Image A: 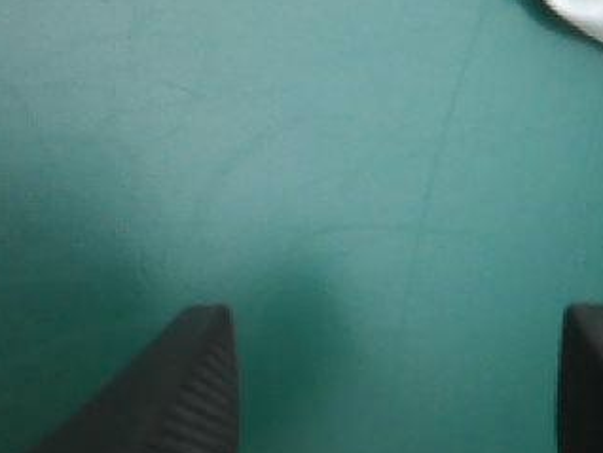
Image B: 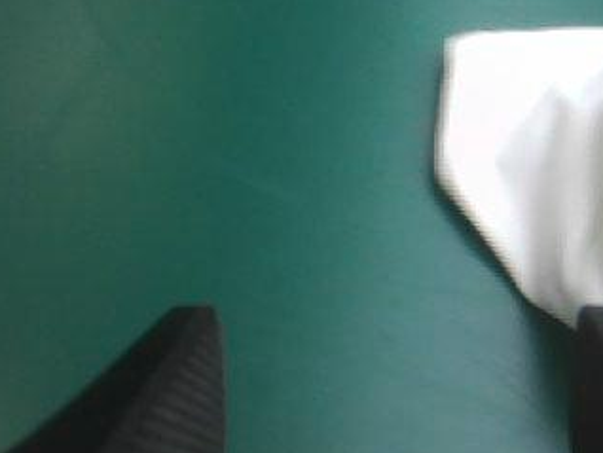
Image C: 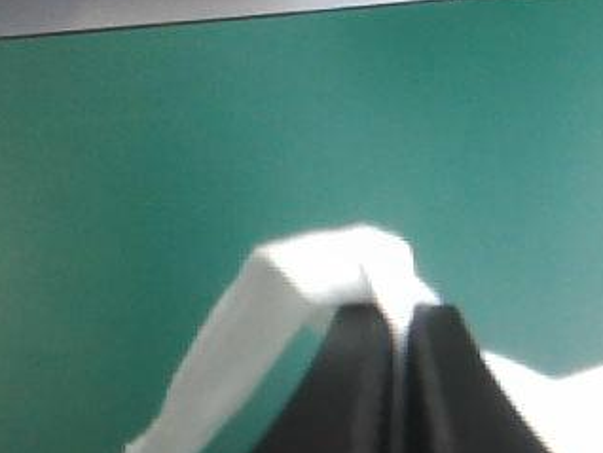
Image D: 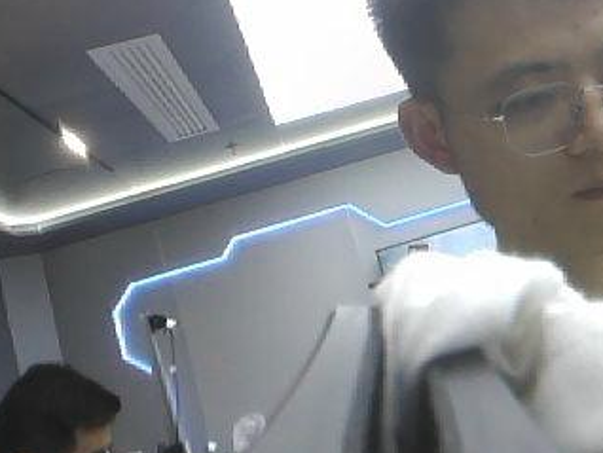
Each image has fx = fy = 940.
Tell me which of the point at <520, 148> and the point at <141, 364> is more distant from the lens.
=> point at <141, 364>
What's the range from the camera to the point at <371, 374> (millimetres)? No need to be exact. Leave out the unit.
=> 101
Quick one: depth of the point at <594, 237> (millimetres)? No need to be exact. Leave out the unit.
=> 544
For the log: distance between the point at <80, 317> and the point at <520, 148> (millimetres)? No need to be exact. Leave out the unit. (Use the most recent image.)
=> 5078
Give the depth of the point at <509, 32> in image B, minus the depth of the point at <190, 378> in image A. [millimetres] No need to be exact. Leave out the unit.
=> 240
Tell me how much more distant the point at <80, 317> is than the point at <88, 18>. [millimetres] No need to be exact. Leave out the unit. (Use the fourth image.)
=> 2026
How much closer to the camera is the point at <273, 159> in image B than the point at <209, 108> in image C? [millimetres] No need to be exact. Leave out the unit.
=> 125
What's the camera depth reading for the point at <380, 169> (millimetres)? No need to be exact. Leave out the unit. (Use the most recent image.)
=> 5398
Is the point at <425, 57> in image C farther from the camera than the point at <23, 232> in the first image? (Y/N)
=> Y
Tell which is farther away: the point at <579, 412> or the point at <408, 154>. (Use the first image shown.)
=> point at <408, 154>
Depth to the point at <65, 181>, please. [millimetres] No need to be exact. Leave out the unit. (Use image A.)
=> 176
